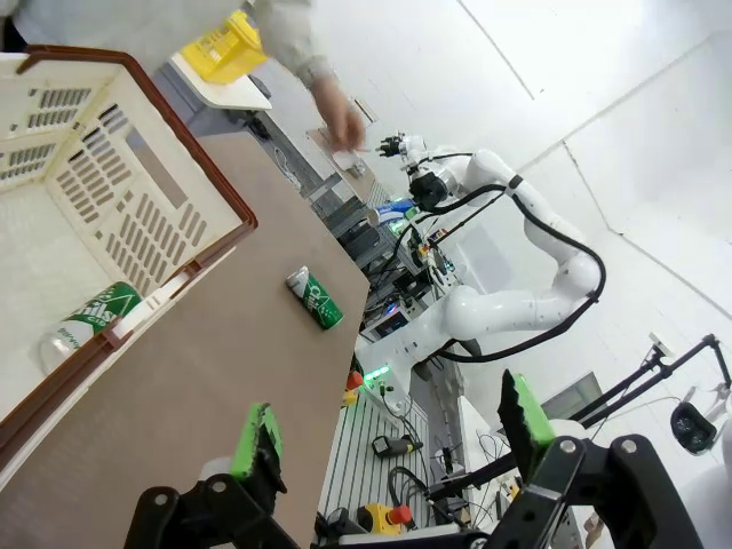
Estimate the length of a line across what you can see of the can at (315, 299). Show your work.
True size: about 13.5 cm
Opposite edges: (294, 272), (335, 324)
Size in the image = sqrt((335 - 294)^2 + (324 - 272)^2) = 66 px
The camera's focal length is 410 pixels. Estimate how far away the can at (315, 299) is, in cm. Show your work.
Distance from the camera = focal length * true size / size in the image = 410 * 13.5 / 66 = 83.9 cm
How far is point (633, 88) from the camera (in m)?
3.535
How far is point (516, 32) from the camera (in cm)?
352.4
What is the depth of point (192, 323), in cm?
53.4
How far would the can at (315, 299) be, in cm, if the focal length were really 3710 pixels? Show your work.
Distance from the camera = focal length * true size / size in the image = 3710 * 13.5 / 66 = 758.9 cm
